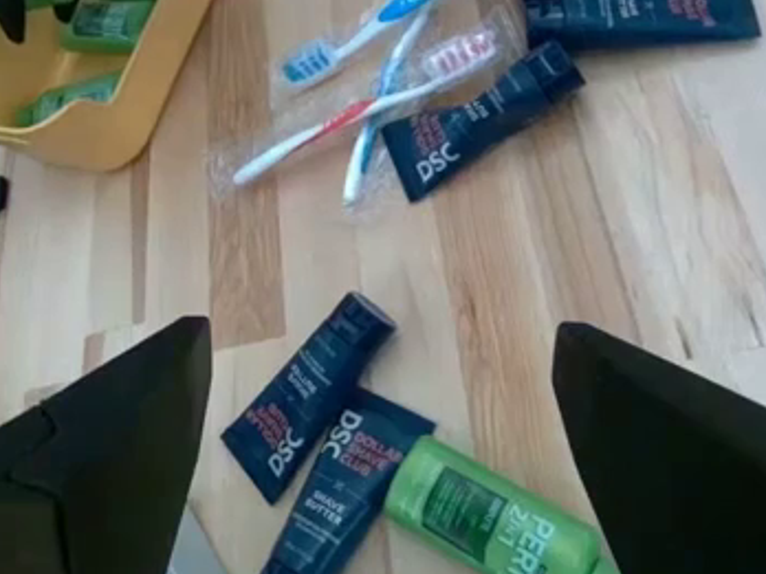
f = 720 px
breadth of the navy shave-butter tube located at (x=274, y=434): 3.3 cm.
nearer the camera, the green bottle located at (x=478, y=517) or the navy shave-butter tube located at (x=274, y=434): The green bottle.
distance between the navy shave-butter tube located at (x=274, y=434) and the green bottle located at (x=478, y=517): 10.6 cm.
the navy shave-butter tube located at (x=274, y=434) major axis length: 10.3 cm.
